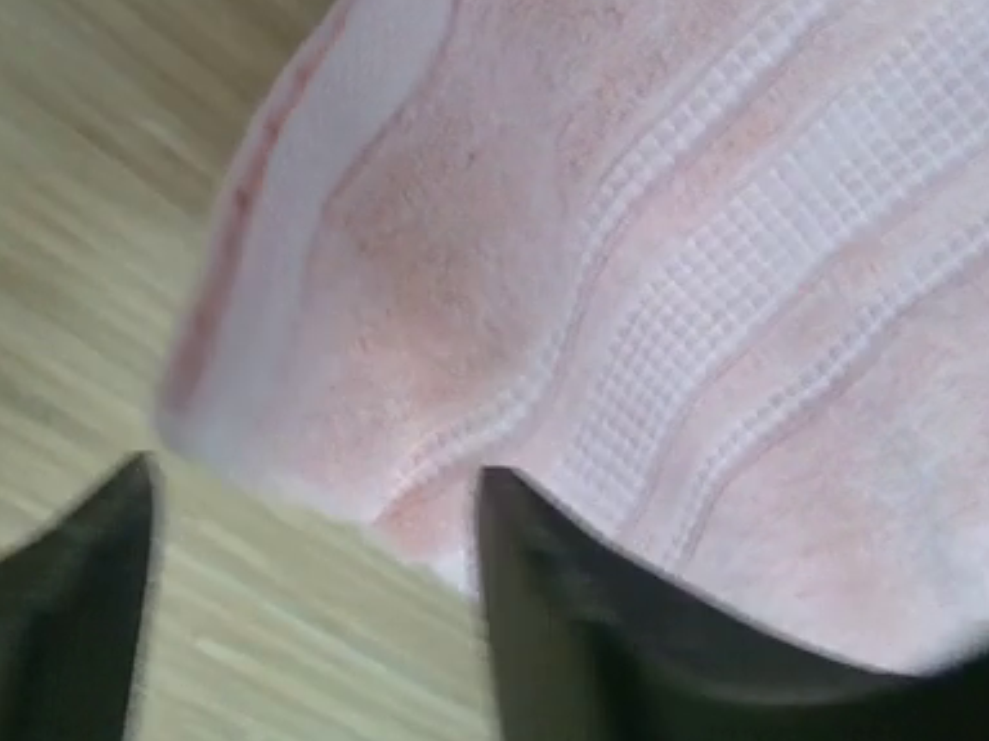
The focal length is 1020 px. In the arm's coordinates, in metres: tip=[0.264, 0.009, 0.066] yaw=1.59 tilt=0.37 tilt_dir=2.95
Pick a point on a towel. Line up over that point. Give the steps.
Towel: at (709, 181)
Where the gripper would land: (303, 314)
Error right in the image ~ 0.077 m
Error up in the image ~ 0.026 m
Image right, in the arm's axes = (cos(yaw), sin(yaw)) = (cos(1.59), sin(1.59)) = (-0.019, 1.000)
Image up, in the arm's axes = (-sin(yaw), cos(yaw)) = (-1.000, -0.019)
Move = error right * image right + error up * image up = 0.077 * (-0.019, 1.000) + 0.026 * (-1.000, -0.019) = (-0.027, 0.077) m
Target = tip + move = (0.264, 0.009) + (-0.027, 0.077) = (0.237, 0.086) m
Distance to move = sqrt((-0.027)**2 + 0.077**2) = 0.082 m
Lined up to begin with (within 0.02 m)? 0.082 >= 0.02, so no
